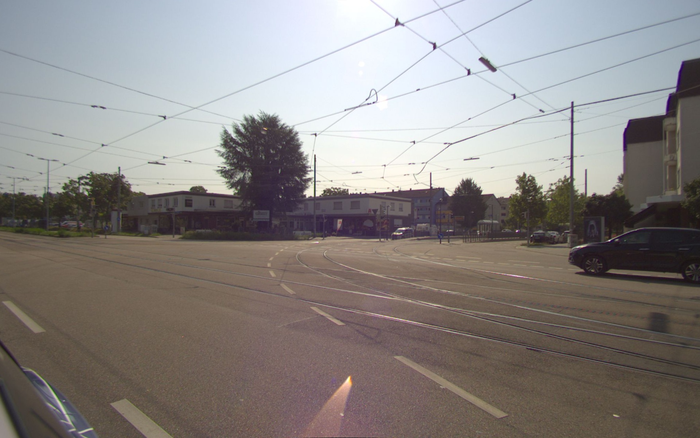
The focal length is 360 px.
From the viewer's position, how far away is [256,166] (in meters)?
52.5

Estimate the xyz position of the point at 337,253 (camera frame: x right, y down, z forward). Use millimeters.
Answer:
(-463, 2143, 22444)

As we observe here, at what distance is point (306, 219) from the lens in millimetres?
71907

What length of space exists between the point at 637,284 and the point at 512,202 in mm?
29082

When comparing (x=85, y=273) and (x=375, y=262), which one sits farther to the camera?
(x=375, y=262)

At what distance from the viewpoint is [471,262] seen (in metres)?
17.5

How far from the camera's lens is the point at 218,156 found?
5422 centimetres

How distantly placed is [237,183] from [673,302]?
4941 centimetres

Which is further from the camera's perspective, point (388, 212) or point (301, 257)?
point (388, 212)

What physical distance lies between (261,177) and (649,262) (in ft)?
157

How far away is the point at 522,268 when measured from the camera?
15038 mm

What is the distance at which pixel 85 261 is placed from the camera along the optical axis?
15.7 metres

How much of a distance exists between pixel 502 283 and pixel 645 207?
28.8 metres

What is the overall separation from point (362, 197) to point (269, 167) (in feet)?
56.8

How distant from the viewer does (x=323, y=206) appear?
68602 millimetres

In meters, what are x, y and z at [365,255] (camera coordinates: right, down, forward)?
(1.21, 2.12, 21.06)

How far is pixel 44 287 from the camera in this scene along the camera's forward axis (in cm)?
875

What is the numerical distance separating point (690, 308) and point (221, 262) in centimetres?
1489

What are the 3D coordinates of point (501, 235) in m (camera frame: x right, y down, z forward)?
(21.77, 2.47, 50.52)

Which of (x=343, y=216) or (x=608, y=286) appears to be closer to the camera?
(x=608, y=286)

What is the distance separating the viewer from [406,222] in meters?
71.2

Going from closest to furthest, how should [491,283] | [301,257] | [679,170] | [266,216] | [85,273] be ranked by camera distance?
[491,283] < [85,273] < [301,257] < [679,170] < [266,216]

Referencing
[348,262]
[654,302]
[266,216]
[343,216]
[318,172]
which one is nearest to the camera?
[654,302]
